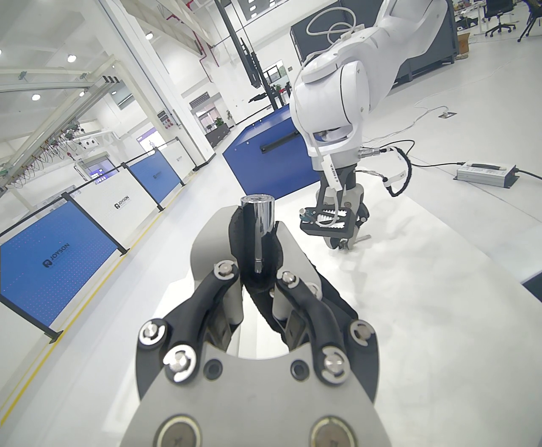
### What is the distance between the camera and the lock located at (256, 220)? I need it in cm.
That's 12.3 cm.

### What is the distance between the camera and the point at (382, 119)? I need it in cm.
That's 253.0 cm.

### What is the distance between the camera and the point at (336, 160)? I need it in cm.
That's 29.8 cm.

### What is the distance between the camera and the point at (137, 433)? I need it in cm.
That's 4.5 cm.

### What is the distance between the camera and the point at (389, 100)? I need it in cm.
That's 299.7 cm.

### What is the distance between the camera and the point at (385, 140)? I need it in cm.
That's 205.7 cm.

